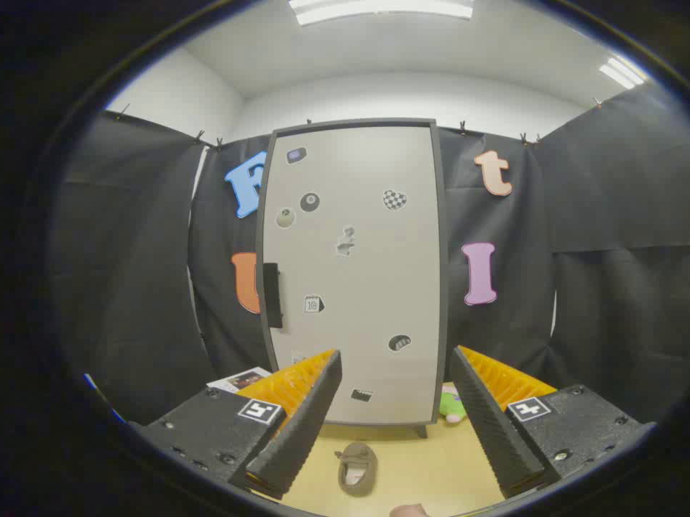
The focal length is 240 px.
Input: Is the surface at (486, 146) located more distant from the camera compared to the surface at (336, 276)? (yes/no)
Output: Yes
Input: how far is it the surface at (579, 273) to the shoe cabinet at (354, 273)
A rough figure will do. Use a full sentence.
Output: distance from the surface at (579, 273) to the shoe cabinet at (354, 273) is roughly 104 centimeters
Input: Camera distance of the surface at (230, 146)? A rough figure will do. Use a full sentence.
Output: The camera sees the surface at (230, 146) at a depth of 113 centimeters.
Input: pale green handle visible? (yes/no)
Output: No
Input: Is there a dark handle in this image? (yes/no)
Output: Yes
